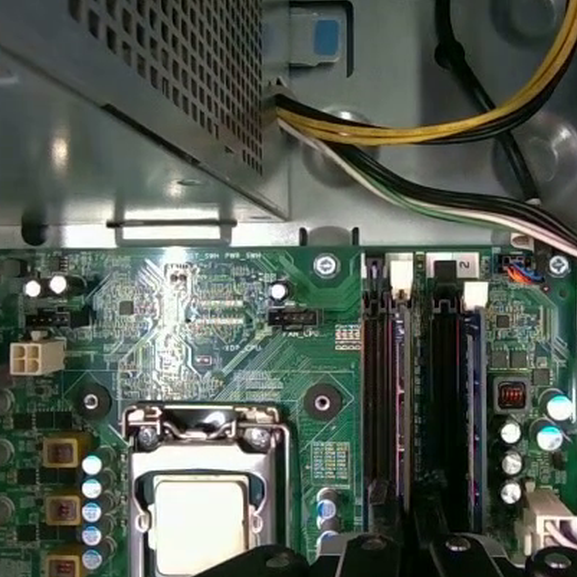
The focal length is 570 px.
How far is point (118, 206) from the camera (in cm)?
15.6
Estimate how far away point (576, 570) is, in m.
0.091
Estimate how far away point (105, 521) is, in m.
0.178
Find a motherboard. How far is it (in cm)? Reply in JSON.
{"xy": [134, 416], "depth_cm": 18.0}
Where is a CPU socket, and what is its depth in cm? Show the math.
Position in the image: (212, 482)
Opposite edges: (130, 503), (290, 496)
Span in pixels = √((290 − 130)² + (503 − 496)²) = 160 px
Actual span ≈ 4.9 cm
Distance from the camera = focal length × actual span ÷ span in pixels = 570 × 4.9 ÷ 160 = 17.5 cm
